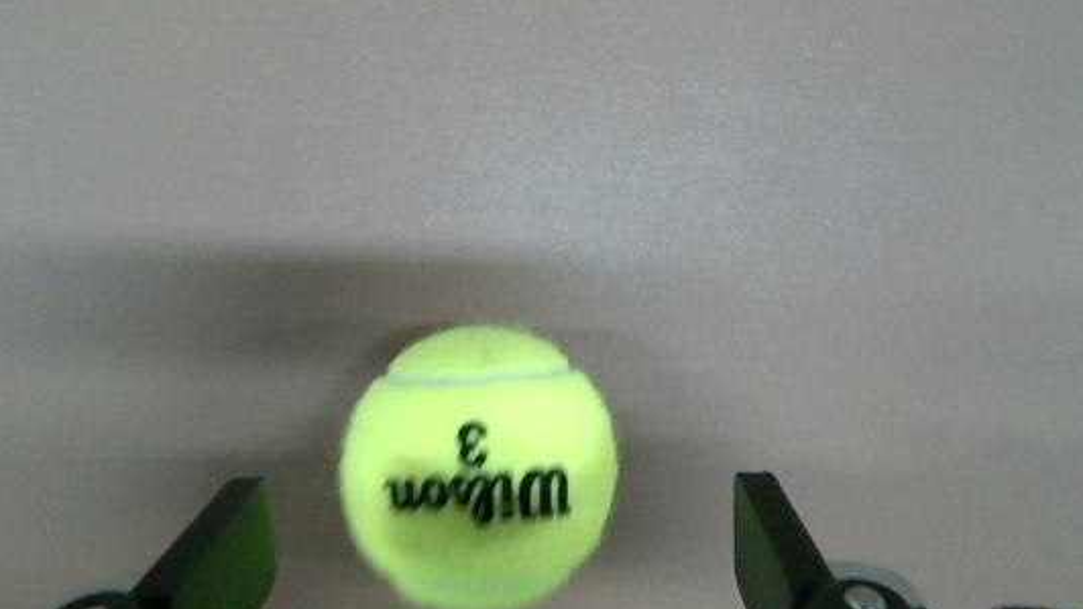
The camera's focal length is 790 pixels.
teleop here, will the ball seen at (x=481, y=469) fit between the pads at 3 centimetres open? No.
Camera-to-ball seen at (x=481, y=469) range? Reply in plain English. 16.8 centimetres.
